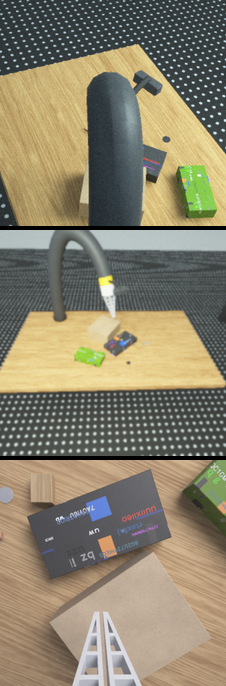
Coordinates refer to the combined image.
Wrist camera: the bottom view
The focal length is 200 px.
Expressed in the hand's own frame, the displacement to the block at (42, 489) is 0.076 m to the left, 0.086 m up and 0.167 m forward.
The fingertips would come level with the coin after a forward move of 0.186 m.
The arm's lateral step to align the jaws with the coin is 0.138 m to the left.
